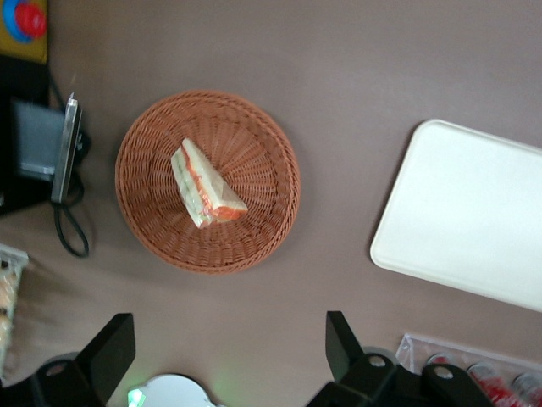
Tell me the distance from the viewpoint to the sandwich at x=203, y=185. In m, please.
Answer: Looks like 0.467 m.
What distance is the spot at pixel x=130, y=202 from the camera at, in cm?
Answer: 53.7 cm from the camera.
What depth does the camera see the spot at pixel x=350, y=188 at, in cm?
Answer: 56.3 cm, roughly.
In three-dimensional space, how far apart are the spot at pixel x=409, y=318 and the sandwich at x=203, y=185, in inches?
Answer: Estimated: 18.2 in.
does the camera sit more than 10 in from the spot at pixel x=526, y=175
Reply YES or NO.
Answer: YES.
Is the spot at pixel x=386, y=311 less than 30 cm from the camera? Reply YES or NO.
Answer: NO.
